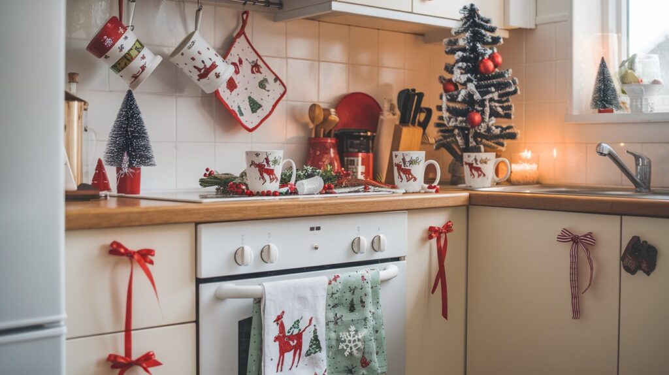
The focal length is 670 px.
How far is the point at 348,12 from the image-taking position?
5.94 feet

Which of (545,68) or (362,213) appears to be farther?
(545,68)

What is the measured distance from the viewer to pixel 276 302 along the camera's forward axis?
1.36m

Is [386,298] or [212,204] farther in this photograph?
[386,298]

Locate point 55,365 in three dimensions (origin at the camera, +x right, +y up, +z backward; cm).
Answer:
(-45, -29, -109)

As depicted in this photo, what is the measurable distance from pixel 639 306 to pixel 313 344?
73cm

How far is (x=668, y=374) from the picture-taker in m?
1.45

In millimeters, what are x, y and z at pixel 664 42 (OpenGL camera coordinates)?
(1018, 449, -2068)

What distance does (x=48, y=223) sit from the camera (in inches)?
41.9

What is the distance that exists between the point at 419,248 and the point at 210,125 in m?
0.69

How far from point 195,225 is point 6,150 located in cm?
40

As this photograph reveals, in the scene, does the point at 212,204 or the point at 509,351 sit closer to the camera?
the point at 212,204

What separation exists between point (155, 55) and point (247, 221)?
0.59 metres

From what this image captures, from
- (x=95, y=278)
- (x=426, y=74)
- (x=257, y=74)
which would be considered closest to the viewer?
(x=95, y=278)

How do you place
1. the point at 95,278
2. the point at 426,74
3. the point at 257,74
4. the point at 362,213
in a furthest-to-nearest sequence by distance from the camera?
the point at 426,74
the point at 257,74
the point at 362,213
the point at 95,278

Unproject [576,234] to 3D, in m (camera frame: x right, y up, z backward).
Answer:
(0.58, -0.11, -1.60)

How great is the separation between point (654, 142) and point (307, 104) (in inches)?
40.6

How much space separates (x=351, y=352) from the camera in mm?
1459

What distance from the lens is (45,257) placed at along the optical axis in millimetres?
1066

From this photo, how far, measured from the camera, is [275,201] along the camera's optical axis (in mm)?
1435

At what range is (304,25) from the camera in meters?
2.06

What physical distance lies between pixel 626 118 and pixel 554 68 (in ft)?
0.98

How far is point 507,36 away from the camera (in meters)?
2.20
